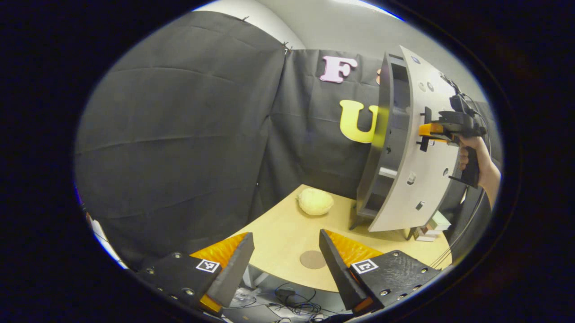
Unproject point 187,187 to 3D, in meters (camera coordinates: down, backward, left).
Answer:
(0.160, -0.660, 0.573)

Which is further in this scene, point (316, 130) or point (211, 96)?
point (316, 130)

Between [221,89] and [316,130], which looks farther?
[316,130]

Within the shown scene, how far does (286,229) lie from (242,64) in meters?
1.116

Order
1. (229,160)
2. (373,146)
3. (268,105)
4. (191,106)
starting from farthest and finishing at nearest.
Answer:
(268,105), (229,160), (373,146), (191,106)

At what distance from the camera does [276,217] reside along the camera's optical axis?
655 millimetres

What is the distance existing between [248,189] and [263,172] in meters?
0.220

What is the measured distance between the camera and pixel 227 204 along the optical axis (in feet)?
3.134

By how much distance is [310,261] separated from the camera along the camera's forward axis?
1.304 ft

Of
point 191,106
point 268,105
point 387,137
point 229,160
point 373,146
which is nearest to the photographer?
point 387,137

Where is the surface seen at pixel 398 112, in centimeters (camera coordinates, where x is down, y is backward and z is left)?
(-34.7, -62.0, -67.5)

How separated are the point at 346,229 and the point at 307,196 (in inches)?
11.48

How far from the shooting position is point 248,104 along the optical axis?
2.868 ft

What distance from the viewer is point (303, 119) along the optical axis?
3.406ft

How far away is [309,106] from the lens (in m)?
1.006

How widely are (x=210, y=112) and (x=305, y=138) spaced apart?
2.259 ft

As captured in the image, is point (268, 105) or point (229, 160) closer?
point (229, 160)

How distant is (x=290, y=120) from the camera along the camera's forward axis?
3.455 ft

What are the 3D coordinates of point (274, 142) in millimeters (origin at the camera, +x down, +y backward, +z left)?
(-186, -1119, 101)

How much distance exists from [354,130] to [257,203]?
106.3 cm

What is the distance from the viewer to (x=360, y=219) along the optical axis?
579 millimetres

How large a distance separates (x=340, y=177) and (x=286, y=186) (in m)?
0.435

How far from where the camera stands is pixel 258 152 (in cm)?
108.7
